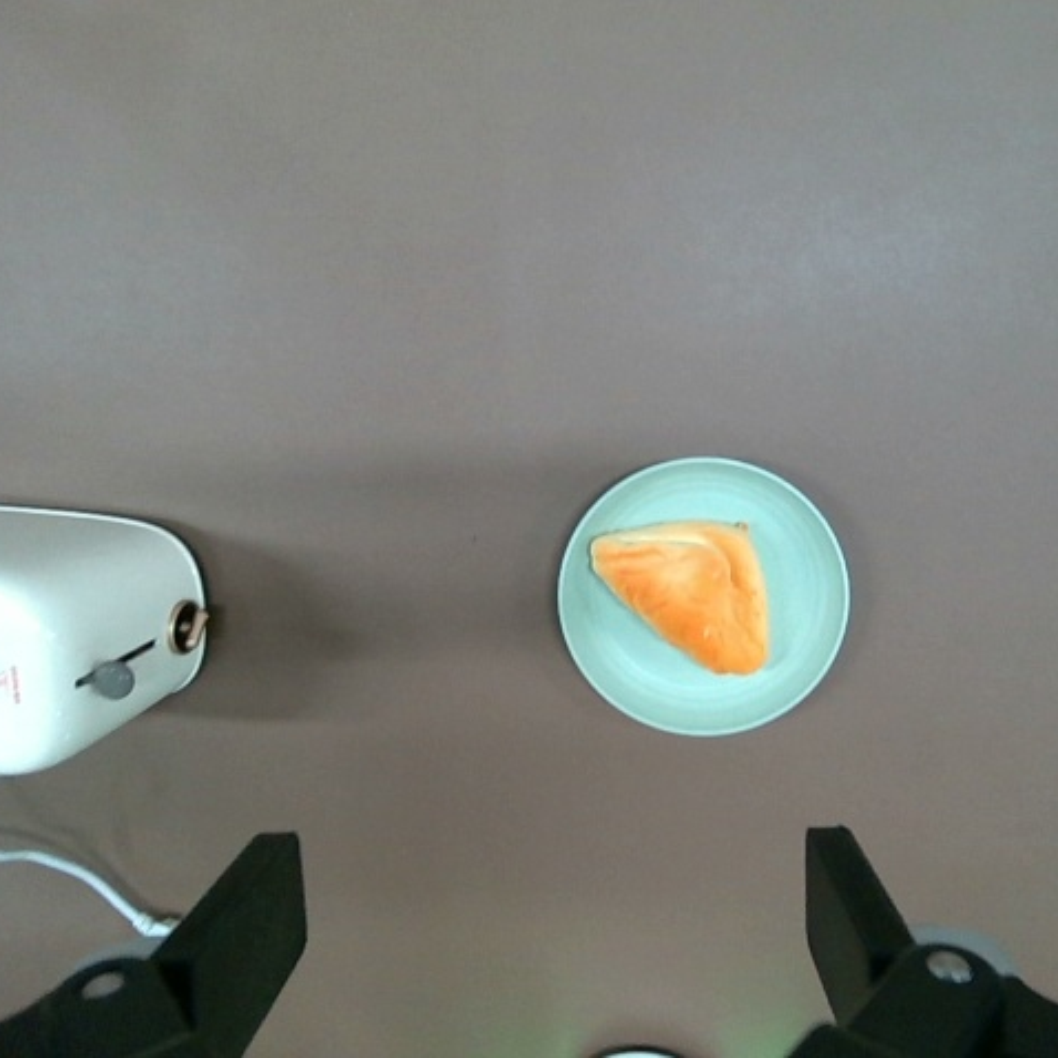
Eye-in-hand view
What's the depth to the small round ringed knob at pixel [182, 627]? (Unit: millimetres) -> The camera is 598 millimetres from the small round ringed knob at pixel [182, 627].
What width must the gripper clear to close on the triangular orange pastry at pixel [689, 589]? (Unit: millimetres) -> 100 millimetres, roughly.
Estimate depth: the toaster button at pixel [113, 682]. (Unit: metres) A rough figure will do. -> About 0.50 metres from the camera.
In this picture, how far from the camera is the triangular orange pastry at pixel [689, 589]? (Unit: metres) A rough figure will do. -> 0.56 metres, roughly.
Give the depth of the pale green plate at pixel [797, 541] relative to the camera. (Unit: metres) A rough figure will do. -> 0.58 metres, roughly.
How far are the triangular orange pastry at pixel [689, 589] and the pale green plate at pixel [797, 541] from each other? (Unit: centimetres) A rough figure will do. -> I get 8 centimetres.
